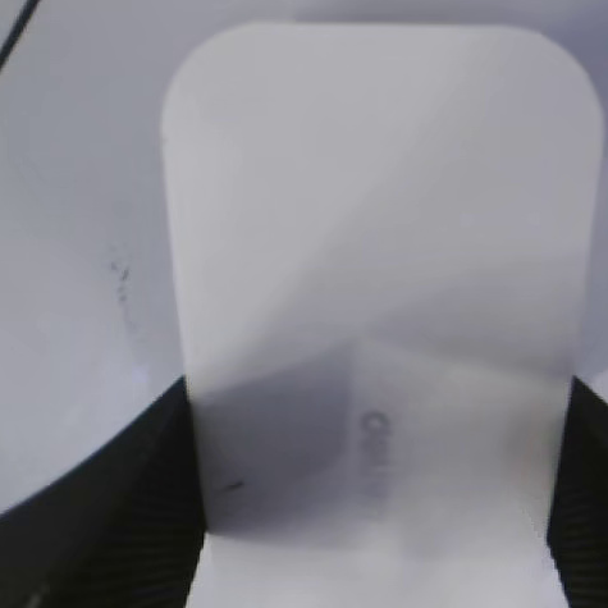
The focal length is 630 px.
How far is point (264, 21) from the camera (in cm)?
11.7
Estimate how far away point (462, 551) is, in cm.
11.0
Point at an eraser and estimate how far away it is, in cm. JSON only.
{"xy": [378, 250], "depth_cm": 9.2}
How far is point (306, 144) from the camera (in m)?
0.09
